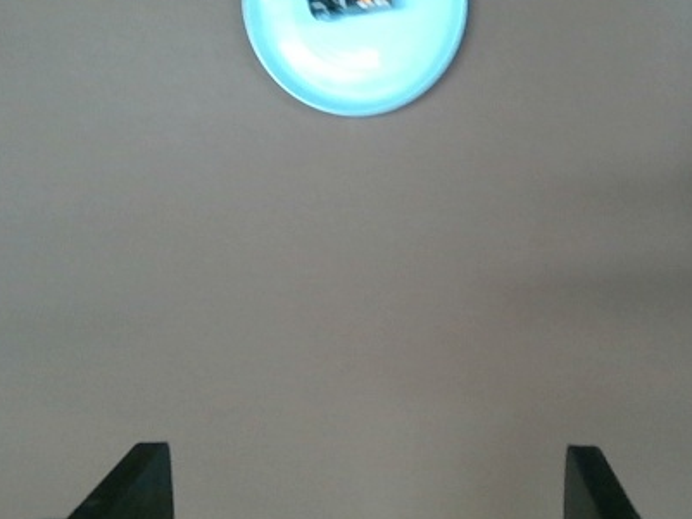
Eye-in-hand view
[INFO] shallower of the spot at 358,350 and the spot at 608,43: the spot at 608,43
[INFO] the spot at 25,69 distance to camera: 62 centimetres
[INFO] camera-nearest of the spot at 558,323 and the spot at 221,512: the spot at 558,323
